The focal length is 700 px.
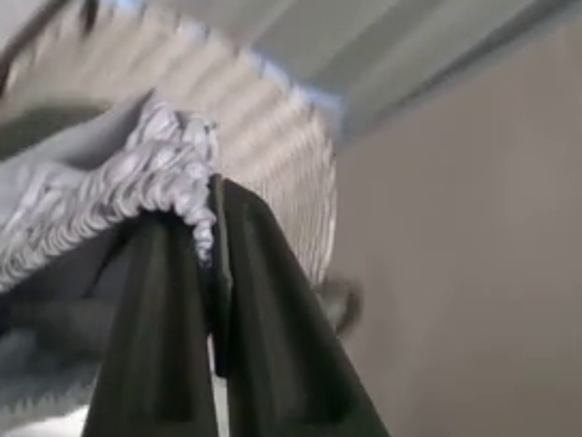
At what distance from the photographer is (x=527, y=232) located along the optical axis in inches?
45.64

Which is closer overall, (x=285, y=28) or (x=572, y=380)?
(x=572, y=380)

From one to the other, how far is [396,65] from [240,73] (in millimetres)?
892

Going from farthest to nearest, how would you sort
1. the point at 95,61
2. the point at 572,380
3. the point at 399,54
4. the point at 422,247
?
the point at 399,54 → the point at 422,247 → the point at 572,380 → the point at 95,61

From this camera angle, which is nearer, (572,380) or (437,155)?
(572,380)

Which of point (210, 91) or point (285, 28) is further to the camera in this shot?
point (285, 28)

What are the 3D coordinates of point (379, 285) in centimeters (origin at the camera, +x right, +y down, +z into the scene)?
(15.2, 12.1, 130.7)

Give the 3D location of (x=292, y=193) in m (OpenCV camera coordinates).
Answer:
(-0.002, -0.027, 0.796)

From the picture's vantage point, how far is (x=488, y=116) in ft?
4.19

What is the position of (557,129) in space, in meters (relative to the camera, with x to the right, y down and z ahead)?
(0.402, -0.137, 1.183)

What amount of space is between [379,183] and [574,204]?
14.37 inches

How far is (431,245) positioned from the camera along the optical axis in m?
1.27

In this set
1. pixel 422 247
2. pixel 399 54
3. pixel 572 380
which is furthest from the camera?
pixel 399 54

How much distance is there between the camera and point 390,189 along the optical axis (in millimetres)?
1370

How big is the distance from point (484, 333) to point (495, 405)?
0.365 ft

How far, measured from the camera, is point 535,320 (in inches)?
43.60

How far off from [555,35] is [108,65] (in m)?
0.84

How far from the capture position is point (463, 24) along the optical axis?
58.89 inches

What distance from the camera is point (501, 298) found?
3.781 ft

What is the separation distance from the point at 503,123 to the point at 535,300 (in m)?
0.31

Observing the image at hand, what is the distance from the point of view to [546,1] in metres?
1.43

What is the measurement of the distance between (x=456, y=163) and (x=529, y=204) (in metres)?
0.16

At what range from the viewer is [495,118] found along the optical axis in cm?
126.5
